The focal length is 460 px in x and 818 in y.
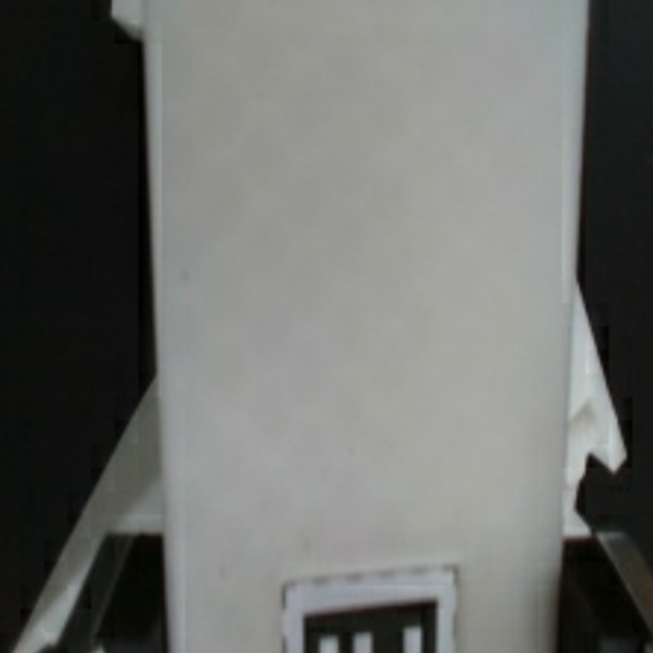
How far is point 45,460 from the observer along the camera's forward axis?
223mm

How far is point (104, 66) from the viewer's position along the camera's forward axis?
0.681ft

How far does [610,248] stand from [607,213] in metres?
0.011

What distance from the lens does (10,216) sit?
0.209m

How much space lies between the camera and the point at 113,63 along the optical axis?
0.208 metres

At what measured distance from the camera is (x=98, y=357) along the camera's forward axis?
22.1 cm

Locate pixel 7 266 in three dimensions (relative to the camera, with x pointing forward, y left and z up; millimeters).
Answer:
(211, 144, 15)

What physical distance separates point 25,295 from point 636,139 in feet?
1.000

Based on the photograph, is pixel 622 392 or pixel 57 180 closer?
pixel 57 180

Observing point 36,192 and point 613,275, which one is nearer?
point 36,192

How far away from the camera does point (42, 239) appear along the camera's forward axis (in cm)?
21.2

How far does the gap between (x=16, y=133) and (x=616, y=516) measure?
32.3 centimetres

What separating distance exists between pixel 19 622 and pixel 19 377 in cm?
6.9

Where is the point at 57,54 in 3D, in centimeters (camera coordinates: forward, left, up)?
(20.5, 11.8, 6.7)

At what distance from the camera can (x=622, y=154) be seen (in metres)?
0.241

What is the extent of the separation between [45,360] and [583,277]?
269mm

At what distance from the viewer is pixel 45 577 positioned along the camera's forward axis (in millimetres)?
229

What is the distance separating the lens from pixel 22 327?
0.706 feet

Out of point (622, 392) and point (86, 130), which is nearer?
point (86, 130)

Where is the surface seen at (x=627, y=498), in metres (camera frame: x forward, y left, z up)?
(0.261, -0.170, -0.055)

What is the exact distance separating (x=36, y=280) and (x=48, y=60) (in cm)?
5.6
